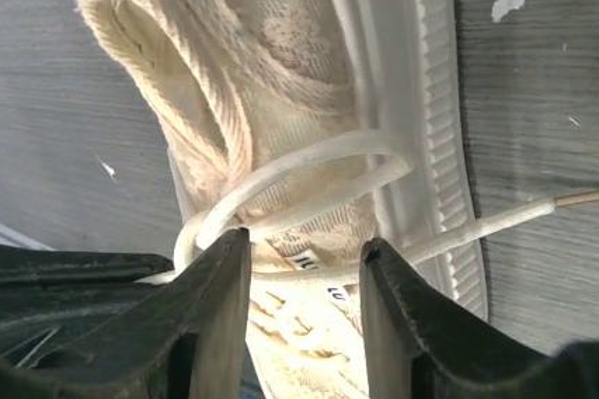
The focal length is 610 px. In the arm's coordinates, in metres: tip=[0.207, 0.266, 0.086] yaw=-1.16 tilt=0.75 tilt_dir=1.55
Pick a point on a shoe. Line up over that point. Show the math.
Shoe: at (267, 2)
Going straight down, the gripper lands at: (370, 196)
Offset right in the picture ≈ -0.023 m
Offset up in the picture ≈ 0.053 m
Picture right, in the arm's axes = (cos(yaw), sin(yaw)) = (cos(-1.16), sin(-1.16)) = (0.399, -0.917)
Picture up, in the arm's axes = (-sin(yaw), cos(yaw)) = (0.917, 0.399)
Move = offset right × picture right + offset up × picture up = -0.023 × (0.399, -0.917) + 0.053 × (0.917, 0.399) = (0.039, 0.042) m
Goal = tip + move = (0.207, 0.266) + (0.039, 0.042) = (0.246, 0.308) m
Length of the move = √(0.039² + 0.042²) = 0.057 m
Lined up to begin with (within 0.02 m)? 0.057 ≥ 0.02, so no
